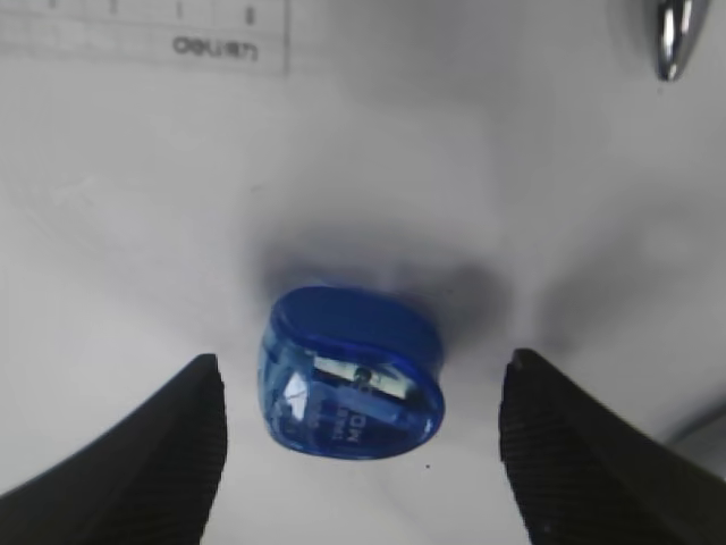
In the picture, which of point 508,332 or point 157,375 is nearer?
point 508,332

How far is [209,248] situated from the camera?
121mm

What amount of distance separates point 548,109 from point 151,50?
0.070 metres

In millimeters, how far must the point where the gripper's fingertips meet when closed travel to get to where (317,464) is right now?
55

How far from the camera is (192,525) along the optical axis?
9.7 cm

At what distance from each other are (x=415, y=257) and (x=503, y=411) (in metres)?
0.036

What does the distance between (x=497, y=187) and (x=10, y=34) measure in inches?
3.63

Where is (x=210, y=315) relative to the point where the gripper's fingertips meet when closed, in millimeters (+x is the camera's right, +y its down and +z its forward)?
(-35, -10, 10)

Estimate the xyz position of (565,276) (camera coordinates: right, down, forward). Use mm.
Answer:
(41, 5, 115)

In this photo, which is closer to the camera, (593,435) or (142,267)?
(593,435)

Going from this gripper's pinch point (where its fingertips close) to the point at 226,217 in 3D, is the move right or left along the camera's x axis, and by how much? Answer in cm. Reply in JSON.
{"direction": "left", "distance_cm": 2.8}

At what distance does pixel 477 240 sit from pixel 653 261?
0.035 meters

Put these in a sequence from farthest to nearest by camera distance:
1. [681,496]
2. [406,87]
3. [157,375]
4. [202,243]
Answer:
1. [157,375]
2. [202,243]
3. [406,87]
4. [681,496]

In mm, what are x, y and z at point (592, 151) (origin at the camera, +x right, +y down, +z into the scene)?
(41, -18, 100)

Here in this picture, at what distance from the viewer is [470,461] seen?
0.498 feet

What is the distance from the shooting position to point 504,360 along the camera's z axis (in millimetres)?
130

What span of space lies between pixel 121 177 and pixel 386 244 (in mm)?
55

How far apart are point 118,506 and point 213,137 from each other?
0.065 meters

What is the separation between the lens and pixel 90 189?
0.115 meters

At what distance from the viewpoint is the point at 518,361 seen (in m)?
0.109

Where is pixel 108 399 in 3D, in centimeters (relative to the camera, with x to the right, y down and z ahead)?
(-7.0, 4.1, 15.3)

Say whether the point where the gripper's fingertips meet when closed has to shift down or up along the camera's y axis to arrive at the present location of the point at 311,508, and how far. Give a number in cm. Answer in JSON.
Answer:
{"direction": "down", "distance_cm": 5.4}

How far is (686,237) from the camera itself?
0.352ft

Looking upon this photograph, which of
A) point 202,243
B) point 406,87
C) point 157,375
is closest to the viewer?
point 406,87

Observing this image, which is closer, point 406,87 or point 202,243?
point 406,87

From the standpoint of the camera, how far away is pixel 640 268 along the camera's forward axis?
0.112m

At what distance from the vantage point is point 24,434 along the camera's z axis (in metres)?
0.167
